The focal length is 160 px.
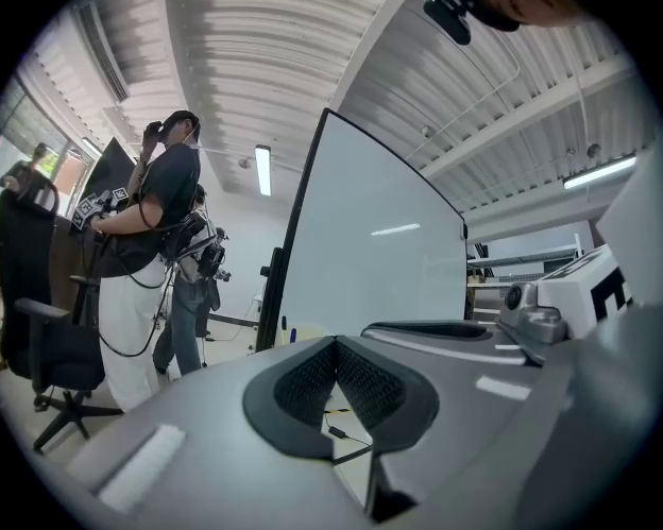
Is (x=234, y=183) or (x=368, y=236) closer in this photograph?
(x=368, y=236)

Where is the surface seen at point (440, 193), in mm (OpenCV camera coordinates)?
(657, -428, 809)

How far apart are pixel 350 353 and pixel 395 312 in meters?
0.514

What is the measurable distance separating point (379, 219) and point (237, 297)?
3296 millimetres

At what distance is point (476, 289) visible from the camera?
2.595 m

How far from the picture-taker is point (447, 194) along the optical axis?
2286 millimetres

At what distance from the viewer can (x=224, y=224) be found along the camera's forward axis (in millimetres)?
2887

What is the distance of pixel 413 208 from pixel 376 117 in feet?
4.938

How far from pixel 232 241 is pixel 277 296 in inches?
129.13

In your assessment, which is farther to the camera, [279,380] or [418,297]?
[418,297]

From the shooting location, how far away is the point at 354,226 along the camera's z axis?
47.1cm

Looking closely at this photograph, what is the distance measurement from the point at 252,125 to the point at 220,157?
1011 mm

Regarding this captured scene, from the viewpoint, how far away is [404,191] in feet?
2.017

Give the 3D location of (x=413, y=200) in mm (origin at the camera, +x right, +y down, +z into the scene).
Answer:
(371, -292, 646)

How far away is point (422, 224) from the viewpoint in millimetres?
665

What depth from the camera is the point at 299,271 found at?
380 millimetres

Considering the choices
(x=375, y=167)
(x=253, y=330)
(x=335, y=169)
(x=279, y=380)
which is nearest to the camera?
(x=279, y=380)

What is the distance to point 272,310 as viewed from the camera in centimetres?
33.6

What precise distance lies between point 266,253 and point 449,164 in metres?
3.486

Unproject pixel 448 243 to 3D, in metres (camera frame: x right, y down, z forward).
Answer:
(0.675, -0.121, 0.797)

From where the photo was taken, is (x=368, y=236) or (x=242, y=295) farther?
(x=242, y=295)

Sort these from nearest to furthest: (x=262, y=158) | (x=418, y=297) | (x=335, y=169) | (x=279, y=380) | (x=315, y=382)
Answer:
(x=279, y=380)
(x=315, y=382)
(x=335, y=169)
(x=418, y=297)
(x=262, y=158)

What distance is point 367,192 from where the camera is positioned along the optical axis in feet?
1.670
